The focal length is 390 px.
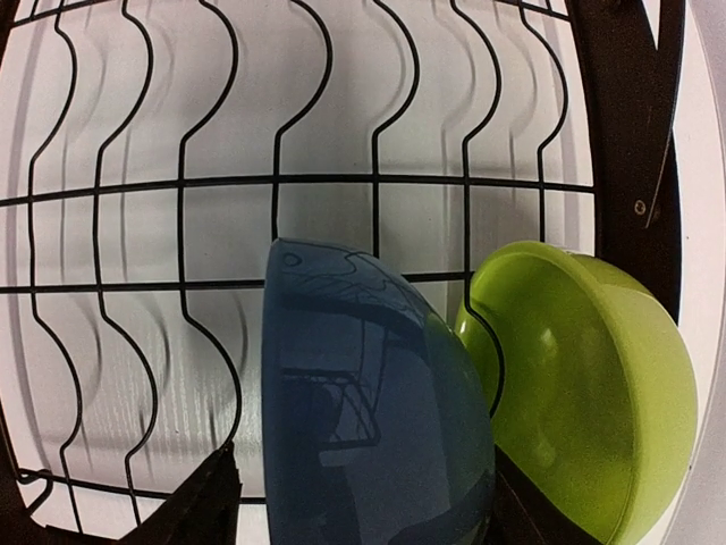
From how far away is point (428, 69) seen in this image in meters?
0.162

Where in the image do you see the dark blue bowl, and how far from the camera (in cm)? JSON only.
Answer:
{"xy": [376, 420], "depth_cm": 5.9}

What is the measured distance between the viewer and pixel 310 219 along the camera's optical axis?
0.524 feet

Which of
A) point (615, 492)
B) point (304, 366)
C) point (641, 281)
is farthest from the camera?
point (641, 281)

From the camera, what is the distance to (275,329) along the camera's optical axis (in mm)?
63

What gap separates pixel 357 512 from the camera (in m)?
0.052

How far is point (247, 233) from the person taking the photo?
0.514 feet

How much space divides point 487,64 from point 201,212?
151 mm

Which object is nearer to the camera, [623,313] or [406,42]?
[623,313]

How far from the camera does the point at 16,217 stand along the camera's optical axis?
13.9 cm

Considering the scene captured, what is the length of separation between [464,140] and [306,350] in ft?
0.457

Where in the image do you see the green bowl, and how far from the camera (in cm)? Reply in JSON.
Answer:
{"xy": [577, 386], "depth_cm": 12.4}

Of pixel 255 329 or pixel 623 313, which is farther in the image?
pixel 255 329

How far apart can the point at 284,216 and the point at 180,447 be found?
0.117 meters

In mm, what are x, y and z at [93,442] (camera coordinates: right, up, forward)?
(-130, -84, 151)

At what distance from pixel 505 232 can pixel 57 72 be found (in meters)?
0.234

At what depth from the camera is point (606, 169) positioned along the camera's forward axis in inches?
5.62

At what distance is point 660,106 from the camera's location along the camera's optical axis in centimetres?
10.3

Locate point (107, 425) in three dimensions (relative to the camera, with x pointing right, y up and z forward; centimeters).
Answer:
(-11.9, -7.3, 15.2)
